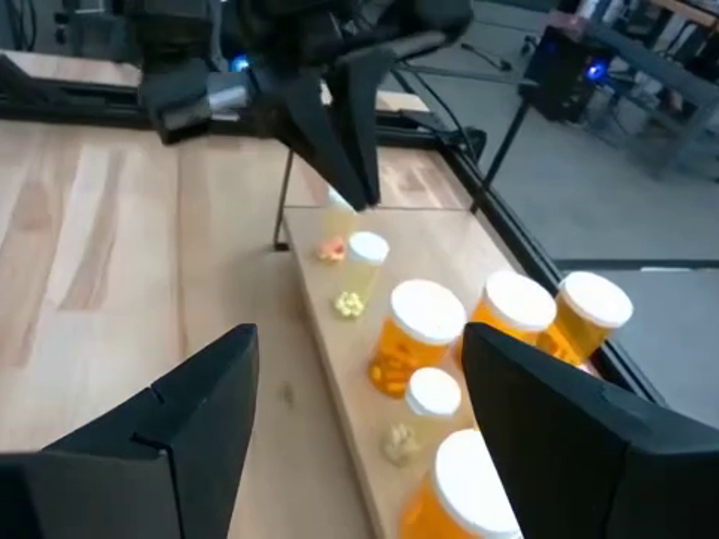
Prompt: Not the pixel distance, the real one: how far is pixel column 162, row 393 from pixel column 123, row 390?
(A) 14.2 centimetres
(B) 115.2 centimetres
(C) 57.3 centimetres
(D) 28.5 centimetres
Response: (D)

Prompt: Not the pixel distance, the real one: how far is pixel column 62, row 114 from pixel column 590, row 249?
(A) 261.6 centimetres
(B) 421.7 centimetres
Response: (A)

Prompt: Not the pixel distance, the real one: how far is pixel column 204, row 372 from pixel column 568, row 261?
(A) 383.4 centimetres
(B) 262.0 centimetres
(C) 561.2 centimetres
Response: (B)

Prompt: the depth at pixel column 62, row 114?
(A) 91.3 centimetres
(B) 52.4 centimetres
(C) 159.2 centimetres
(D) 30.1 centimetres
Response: (B)

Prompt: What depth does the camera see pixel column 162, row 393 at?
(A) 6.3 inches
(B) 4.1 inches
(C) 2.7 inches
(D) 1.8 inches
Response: (C)

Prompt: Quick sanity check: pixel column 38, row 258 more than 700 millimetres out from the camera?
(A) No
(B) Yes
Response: (A)

